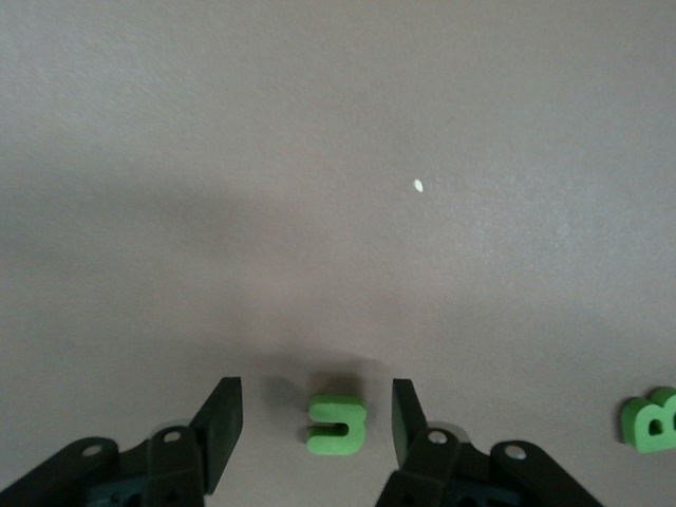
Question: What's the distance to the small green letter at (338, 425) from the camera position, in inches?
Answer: 6.8

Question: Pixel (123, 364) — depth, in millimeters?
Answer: 166

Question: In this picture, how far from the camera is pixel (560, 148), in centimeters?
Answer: 16.7

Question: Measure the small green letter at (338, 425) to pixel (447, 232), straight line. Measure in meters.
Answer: 0.093

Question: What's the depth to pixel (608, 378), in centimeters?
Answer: 18.0

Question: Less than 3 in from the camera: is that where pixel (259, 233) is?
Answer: No

